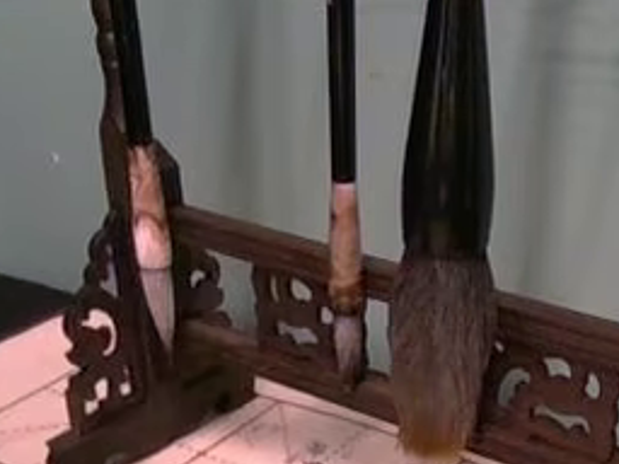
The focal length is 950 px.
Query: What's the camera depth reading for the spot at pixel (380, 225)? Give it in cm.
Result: In this image, the depth of the spot at pixel (380, 225) is roughly 45.5 centimeters.
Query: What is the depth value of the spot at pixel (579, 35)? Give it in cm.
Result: The depth at the spot at pixel (579, 35) is 36.3 centimeters.
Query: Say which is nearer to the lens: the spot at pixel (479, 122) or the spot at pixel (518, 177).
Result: Between the spot at pixel (479, 122) and the spot at pixel (518, 177), the one more in the foreground is the spot at pixel (479, 122).
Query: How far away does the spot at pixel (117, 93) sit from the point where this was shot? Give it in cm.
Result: The depth of the spot at pixel (117, 93) is 35.7 centimeters.
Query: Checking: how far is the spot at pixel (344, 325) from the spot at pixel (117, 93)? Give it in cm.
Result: The estimated distance from the spot at pixel (117, 93) to the spot at pixel (344, 325) is 11.6 centimeters.
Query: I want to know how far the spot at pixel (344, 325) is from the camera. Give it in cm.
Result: Seen from the camera, the spot at pixel (344, 325) lies at a depth of 31.7 centimeters.
